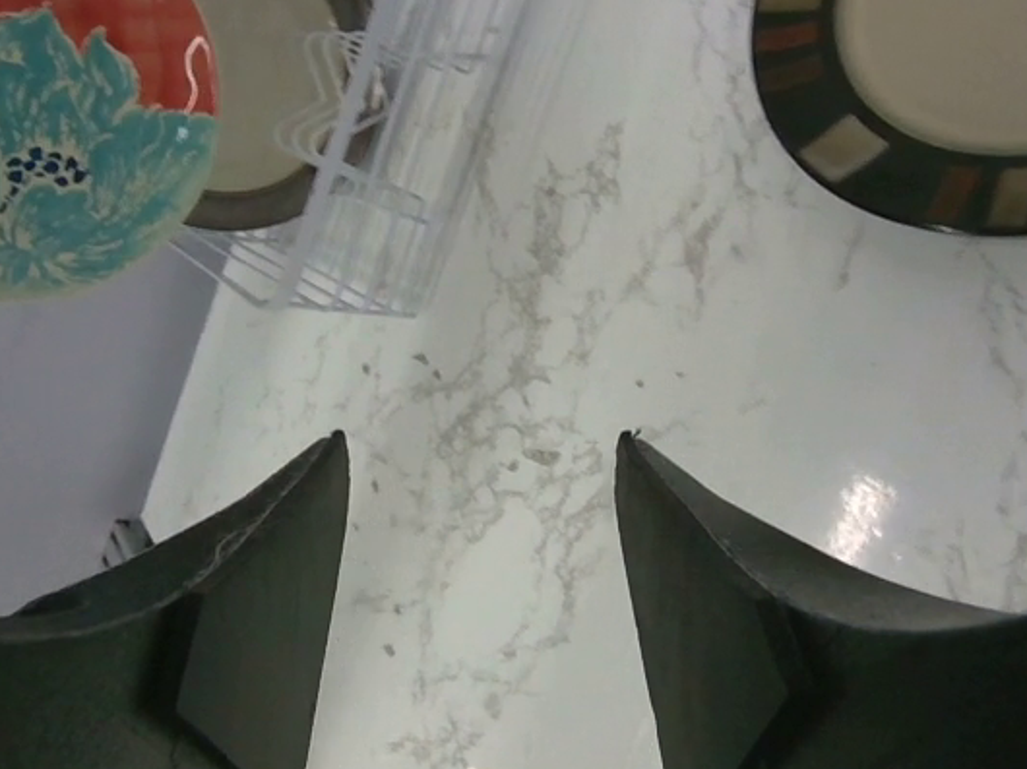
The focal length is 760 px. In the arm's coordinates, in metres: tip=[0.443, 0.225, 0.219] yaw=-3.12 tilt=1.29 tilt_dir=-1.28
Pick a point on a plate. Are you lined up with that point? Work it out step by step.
Plate: at (43, 43)
Where the gripper would land if lowered straight down: (845, 521)
Offset right in the picture ≈ -0.276 m
Offset up in the picture ≈ 0.244 m
Picture right, in the arm's axes = (cos(yaw), sin(yaw)) = (cos(-3.12), sin(-3.12)) = (-1.000, -0.022)
Picture up, in the arm's axes = (-sin(yaw), cos(yaw)) = (0.022, -1.000)
Move = offset right × picture right + offset up × picture up = -0.276 × (-1.000, -0.022) + 0.244 × (0.022, -1.000) = (0.281, -0.238) m
Target = tip + move = (0.443, 0.225) + (0.281, -0.238) = (0.724, -0.013) m
Length of the move = √(0.281² + (-0.238)²) = 0.368 m
Lined up (within 0.02 m)? 0.368 ≥ 0.02, so no
